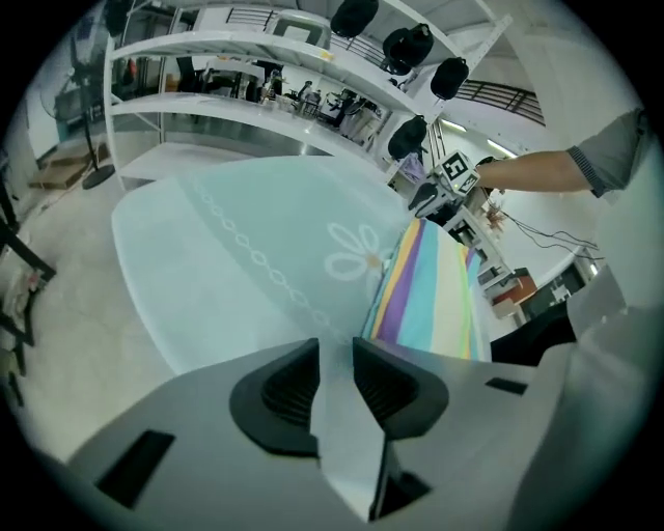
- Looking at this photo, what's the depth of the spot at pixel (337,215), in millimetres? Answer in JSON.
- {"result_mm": 259}
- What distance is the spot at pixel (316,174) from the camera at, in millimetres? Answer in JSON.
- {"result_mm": 309}
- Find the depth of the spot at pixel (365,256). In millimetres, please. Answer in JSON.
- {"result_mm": 237}
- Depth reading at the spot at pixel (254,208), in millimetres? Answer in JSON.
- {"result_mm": 183}
